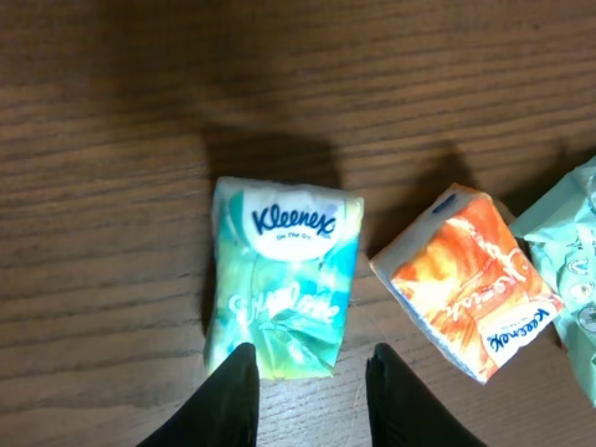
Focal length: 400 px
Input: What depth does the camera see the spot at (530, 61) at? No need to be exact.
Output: about 18cm
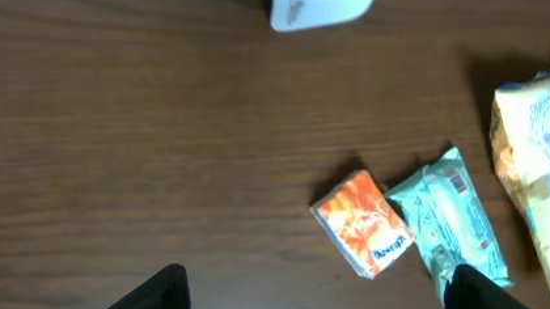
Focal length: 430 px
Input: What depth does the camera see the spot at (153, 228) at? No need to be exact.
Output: about 34cm
